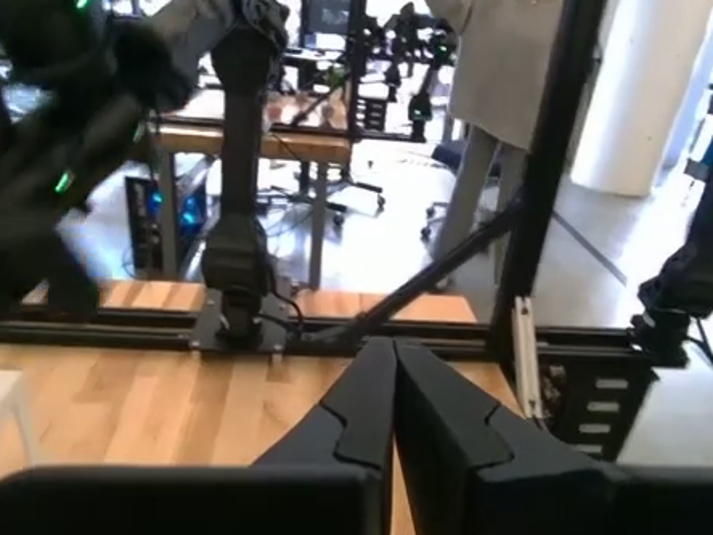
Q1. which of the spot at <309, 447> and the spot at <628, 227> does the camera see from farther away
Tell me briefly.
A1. Probably the spot at <628, 227>.

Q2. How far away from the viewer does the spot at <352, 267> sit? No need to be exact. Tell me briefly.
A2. Looks like 3.0 metres.

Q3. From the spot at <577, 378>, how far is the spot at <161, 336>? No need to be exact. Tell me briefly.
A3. Best guess: 0.6 metres.

